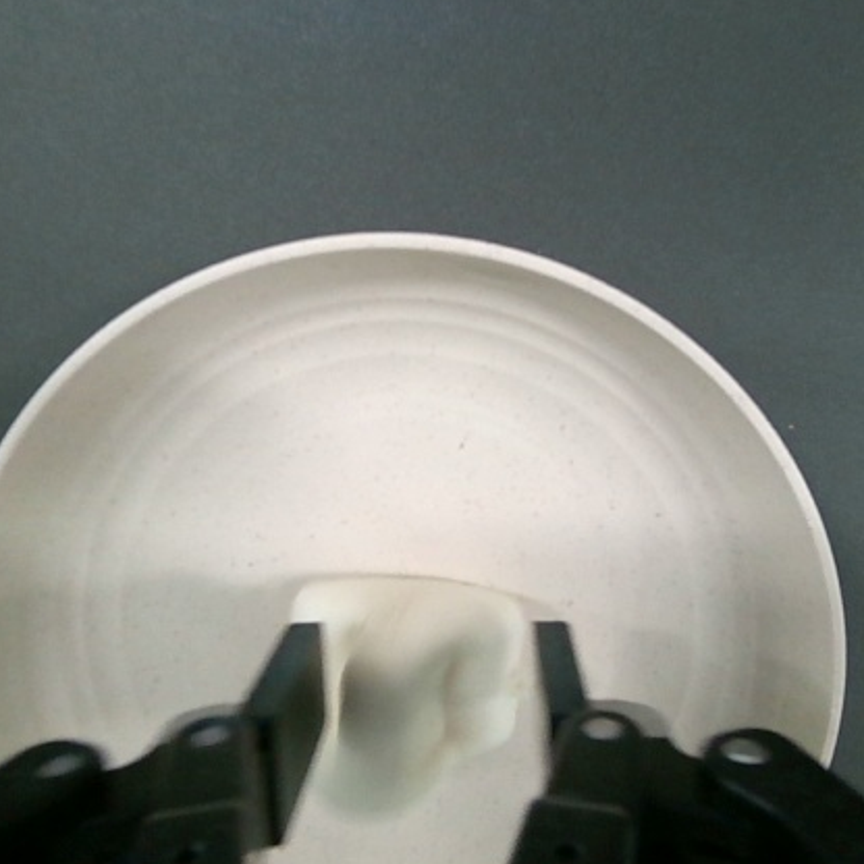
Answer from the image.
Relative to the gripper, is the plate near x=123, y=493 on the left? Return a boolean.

True

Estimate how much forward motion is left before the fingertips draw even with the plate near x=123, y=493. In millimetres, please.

Moving straight along its axis, the tool tip reaches the level of the plate near x=123, y=493 after 26mm.

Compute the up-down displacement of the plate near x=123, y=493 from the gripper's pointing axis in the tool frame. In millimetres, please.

In the tool frame, the up-or-down offset from the tool line to the plate near x=123, y=493 is 38mm up.

